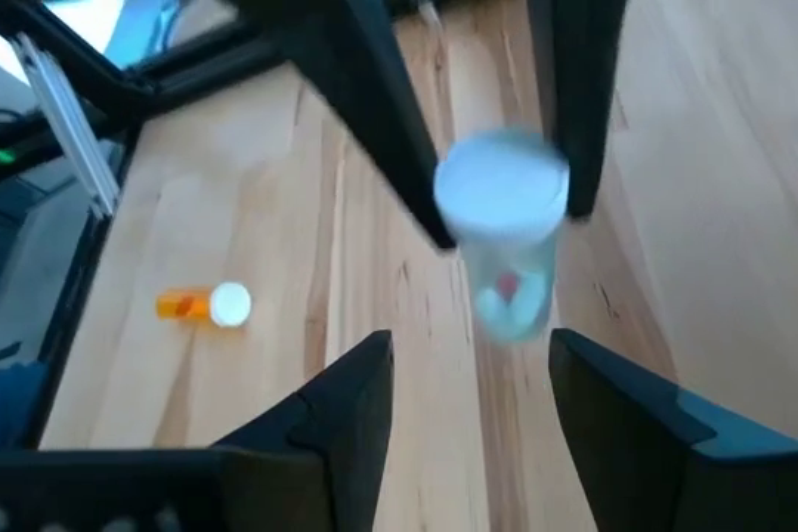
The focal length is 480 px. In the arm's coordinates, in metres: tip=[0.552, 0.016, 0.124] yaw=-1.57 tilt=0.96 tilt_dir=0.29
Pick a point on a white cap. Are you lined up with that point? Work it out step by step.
White cap: pixel (501, 183)
Going straight down, the gripper lands at: (564, 444)
Offset right in the picture ≈ 0.016 m, ignoring height (the point only appears left of the landing spot because of the viewpoint)
Offset up in the picture ≈ 0.013 m
Picture right, in the arm's axes = (cos(yaw), sin(yaw)) = (cos(-1.57), sin(-1.57)) = (0.001, -1.000)
Picture up, in the arm's axes = (-sin(yaw), cos(yaw)) = (1.000, 0.001)
Move = offset right × picture right + offset up × picture up = 0.016 × (0.001, -1.000) + 0.013 × (1.000, 0.001) = (0.013, -0.016) m
Target = tip + move = (0.552, 0.016) + (0.013, -0.016) = (0.565, 0.000) m
Distance to move = √(0.013² + (-0.016)²) = 0.021 m
Lined up (within 0.02 m)? 0.021 ≥ 0.02, so no
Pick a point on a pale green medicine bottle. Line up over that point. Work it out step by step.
Pale green medicine bottle: pixel (513, 297)
Going straight down, the gripper lands at: (564, 444)
Offset right in the picture ≈ 0.011 m, ignoring height (the point only appears left of the landing spot because of the viewpoint)
Offset up in the picture ≈ 0.004 m
Picture right, in the arm's axes = (cos(yaw), sin(yaw)) = (cos(-1.57), sin(-1.57)) = (0.001, -1.000)
Picture up, in the arm's axes = (-sin(yaw), cos(yaw)) = (1.000, 0.001)
Move = offset right × picture right + offset up × picture up = 0.011 × (0.001, -1.000) + 0.004 × (1.000, 0.001) = (0.004, -0.011) m
Target = tip + move = (0.552, 0.016) + (0.004, -0.011) = (0.556, 0.005) m
Distance to move = √(0.004² + (-0.011)²) = 0.012 m
Lined up before the move (within 0.02 m)? 0.012 < 0.02, so yes
